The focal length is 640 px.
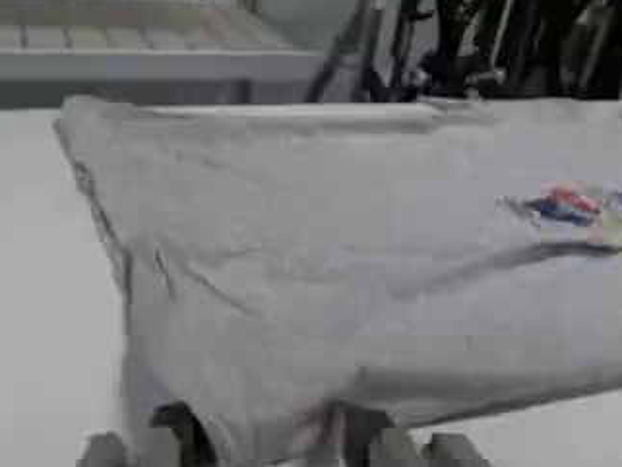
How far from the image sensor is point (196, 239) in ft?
1.105

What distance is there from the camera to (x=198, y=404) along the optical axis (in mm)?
229

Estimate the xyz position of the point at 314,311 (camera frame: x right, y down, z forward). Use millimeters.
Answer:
(1, 36, 297)

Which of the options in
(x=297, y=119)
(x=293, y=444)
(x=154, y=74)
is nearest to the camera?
(x=293, y=444)

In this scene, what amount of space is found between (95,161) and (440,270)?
220 millimetres

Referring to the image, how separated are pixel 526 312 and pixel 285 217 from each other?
13.9 cm

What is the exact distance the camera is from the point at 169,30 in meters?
1.019

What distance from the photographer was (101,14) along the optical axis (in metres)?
1.056

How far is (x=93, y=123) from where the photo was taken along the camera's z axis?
448mm

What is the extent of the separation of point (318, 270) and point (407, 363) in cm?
7.5

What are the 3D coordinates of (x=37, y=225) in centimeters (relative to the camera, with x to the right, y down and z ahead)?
(-14.5, -0.4, 32.4)

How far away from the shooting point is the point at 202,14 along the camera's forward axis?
113.9cm

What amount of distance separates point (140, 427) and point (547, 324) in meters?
0.203

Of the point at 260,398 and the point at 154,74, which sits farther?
the point at 154,74

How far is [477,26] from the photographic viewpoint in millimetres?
1263

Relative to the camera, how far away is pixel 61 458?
0.200m

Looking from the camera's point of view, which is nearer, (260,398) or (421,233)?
(260,398)

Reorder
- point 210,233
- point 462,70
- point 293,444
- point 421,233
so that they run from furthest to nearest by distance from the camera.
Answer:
point 462,70 → point 421,233 → point 210,233 → point 293,444

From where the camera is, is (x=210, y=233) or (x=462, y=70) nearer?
(x=210, y=233)

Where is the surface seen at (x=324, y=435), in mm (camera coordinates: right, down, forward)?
(4, 73, 231)

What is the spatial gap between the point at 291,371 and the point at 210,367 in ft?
0.107

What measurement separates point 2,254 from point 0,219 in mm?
37

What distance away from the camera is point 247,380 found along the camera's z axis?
0.244m
